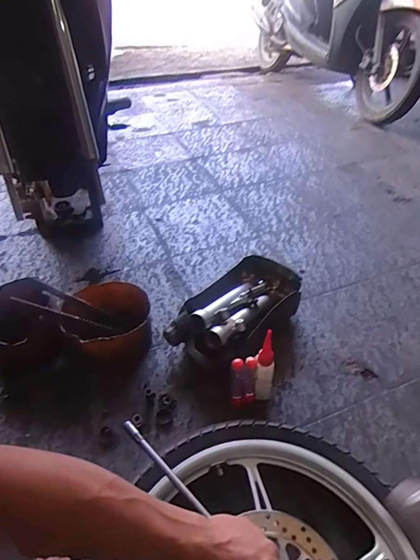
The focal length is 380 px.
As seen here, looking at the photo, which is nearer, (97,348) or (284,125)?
(97,348)

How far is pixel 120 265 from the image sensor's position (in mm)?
1099

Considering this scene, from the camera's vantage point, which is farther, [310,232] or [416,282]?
[310,232]

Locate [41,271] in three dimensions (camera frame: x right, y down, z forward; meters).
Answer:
(-0.473, -0.023, 1.071)

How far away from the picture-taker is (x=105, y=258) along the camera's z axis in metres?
1.119

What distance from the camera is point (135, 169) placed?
150.7 centimetres

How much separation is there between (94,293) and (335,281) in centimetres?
63.5

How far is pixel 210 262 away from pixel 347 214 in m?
0.510

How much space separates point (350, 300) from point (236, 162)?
2.635 ft

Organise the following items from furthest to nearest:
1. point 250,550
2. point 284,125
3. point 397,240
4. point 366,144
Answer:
point 284,125, point 366,144, point 397,240, point 250,550

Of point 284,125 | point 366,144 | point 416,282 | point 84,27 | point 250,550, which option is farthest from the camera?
point 284,125

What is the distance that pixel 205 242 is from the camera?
1.170 metres

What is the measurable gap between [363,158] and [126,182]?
94.2cm

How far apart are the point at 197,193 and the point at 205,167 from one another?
193 mm

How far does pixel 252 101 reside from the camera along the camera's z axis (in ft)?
6.680

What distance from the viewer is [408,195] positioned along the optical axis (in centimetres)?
136.0

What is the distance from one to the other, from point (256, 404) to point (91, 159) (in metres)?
0.566

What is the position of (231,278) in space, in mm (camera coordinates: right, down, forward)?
(52, -4, 936)

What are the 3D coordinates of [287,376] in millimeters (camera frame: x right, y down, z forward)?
(169, 210, 831)

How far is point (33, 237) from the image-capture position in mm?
1184

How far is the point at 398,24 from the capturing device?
159.9 centimetres

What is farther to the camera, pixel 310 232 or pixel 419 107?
pixel 419 107

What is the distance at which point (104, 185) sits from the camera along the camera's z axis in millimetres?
1391
